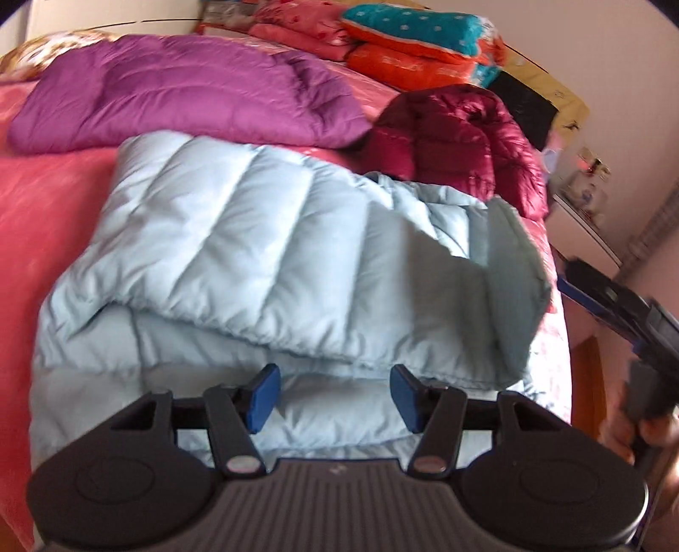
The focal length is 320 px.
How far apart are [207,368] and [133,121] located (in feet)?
0.89

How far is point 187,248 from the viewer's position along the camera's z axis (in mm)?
150

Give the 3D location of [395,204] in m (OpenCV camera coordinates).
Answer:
(0.057, -0.089, 0.292)

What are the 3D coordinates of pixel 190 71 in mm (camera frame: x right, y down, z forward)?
(-170, -262, 268)

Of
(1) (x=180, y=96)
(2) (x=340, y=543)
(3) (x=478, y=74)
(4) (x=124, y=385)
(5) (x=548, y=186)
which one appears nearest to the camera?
(2) (x=340, y=543)

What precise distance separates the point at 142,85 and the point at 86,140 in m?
0.09

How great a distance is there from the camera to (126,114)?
8.97 inches

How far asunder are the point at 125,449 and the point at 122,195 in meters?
0.15

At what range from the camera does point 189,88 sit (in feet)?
0.86

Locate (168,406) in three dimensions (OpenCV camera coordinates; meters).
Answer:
(-0.049, 0.032, 0.079)

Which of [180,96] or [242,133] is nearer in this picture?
[180,96]

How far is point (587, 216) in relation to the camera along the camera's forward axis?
1.25 m

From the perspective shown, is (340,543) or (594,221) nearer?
(340,543)

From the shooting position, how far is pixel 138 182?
0.514 ft

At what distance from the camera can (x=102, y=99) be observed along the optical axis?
219 mm

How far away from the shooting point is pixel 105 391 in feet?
0.37

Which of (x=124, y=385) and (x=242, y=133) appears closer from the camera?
(x=124, y=385)

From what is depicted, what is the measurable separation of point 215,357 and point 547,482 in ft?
0.47

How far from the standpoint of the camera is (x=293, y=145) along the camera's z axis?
1.182 feet

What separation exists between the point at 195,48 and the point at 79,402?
0.45 metres

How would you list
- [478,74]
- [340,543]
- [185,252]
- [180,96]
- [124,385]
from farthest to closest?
[478,74] → [180,96] → [185,252] → [124,385] → [340,543]

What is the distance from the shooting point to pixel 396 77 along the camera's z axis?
104.9 cm

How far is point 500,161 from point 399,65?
0.94 meters
